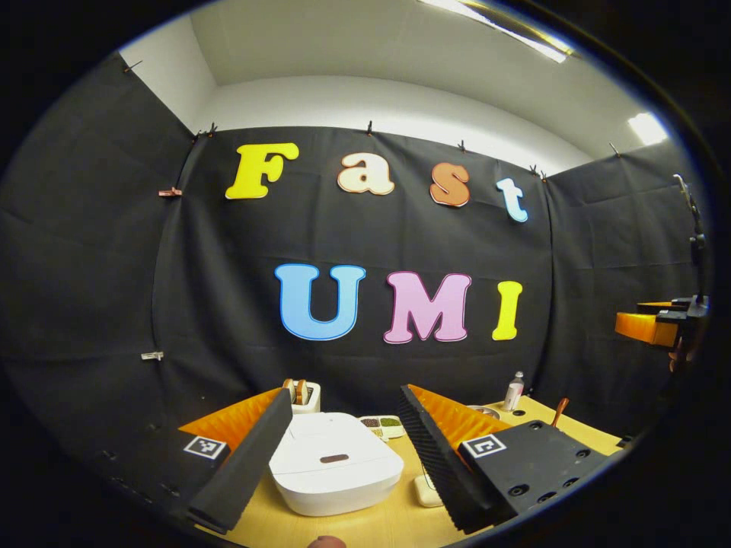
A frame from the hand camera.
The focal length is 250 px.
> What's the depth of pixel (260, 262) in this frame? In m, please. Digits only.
0.831
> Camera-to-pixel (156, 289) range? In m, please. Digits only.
0.668
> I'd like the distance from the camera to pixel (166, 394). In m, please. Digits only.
0.601
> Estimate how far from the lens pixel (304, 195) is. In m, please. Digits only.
0.885
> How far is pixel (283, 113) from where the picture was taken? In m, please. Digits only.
0.911
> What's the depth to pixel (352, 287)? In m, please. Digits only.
0.879
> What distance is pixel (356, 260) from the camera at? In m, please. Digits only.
0.893
